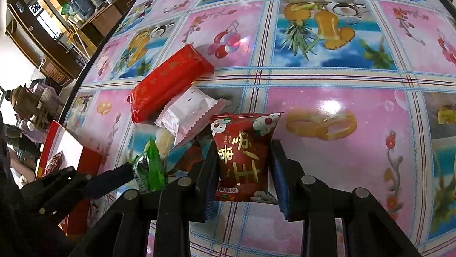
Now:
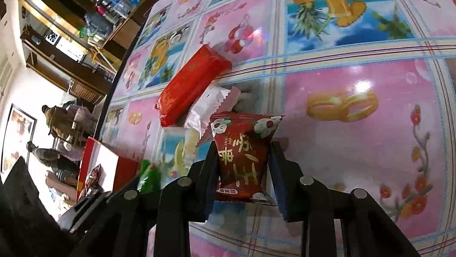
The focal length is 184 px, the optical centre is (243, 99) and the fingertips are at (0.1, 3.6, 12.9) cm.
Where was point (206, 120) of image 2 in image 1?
[184, 122]
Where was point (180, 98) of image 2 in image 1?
[156, 95]
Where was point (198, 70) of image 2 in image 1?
[179, 68]
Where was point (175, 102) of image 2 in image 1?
[149, 98]
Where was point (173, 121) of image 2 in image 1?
[145, 118]
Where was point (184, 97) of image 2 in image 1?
[160, 95]
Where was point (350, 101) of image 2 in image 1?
[330, 121]
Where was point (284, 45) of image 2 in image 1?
[270, 58]
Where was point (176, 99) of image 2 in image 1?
[152, 95]
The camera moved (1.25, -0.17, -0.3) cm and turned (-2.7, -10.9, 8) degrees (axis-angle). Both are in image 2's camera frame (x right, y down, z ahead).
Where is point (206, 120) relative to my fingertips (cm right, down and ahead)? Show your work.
Match in image 1: (184, 122)
Lens distortion: too large to triangulate
Estimated depth ≈ 14.2 cm
Right of the camera = (x − centre x) × depth / focal length = (206 − 243) × 14.2 / 184 = -2.9 cm
Down from the camera = (y − centre y) × depth / focal length = (120 − 99) × 14.2 / 184 = 1.6 cm
From the fingertips = (right, down, depth) − fingertips = (-2.9, 1.6, 14.2) − (0.1, 3.6, 12.9) = (-3.0, -2.0, 1.3) cm
Between the fingers? no
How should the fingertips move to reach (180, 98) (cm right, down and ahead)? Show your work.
Match in image 1: (156, 95)
Lens distortion: too large to triangulate
Estimated depth ≈ 18.5 cm
Right of the camera ≈ -6.6 cm
Down from the camera ≈ -0.1 cm
From the fingertips = (right, down, depth) − fingertips = (-6.6, -0.1, 18.5) − (0.1, 3.6, 12.9) = (-6.7, -3.7, 5.6) cm
Between the fingers? no
